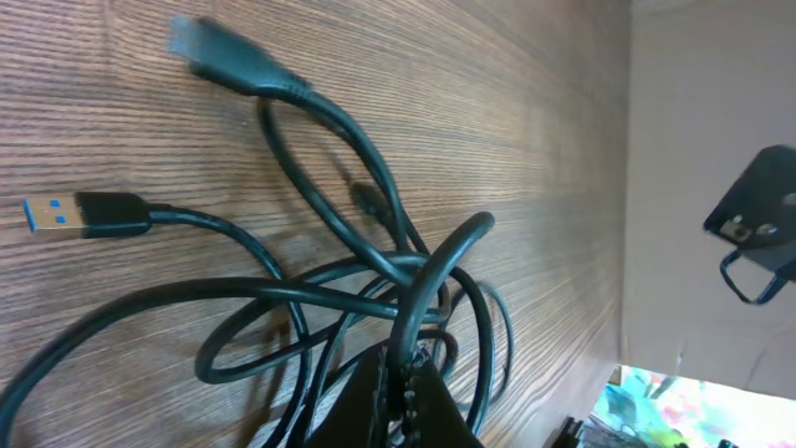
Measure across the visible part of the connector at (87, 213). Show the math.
Actual span ≈ 1.5 cm
Edges: (87, 192), (87, 238)
Span in the image = 238 - 192 = 46 px
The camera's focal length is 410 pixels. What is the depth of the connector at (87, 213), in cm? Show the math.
Distance from the camera = focal length × actual span / span in the image = 410 × 1.5 / 46 = 13.4 cm
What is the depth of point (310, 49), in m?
0.201
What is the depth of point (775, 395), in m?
0.751
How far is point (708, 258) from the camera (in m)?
0.780
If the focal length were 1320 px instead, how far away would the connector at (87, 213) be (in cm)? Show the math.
Distance from the camera = focal length × actual span / span in the image = 1320 × 1.5 / 46 = 43.0 cm
